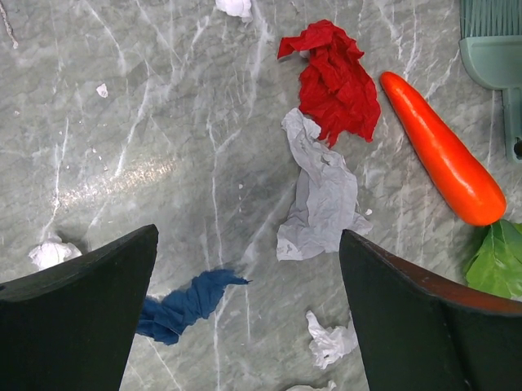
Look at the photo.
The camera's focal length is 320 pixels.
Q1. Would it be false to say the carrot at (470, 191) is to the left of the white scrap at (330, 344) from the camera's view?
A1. yes

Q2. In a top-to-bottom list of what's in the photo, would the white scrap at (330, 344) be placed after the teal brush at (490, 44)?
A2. yes

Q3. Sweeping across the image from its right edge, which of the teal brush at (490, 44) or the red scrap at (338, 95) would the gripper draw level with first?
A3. the teal brush

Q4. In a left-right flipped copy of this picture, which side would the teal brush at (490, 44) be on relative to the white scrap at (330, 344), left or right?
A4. left

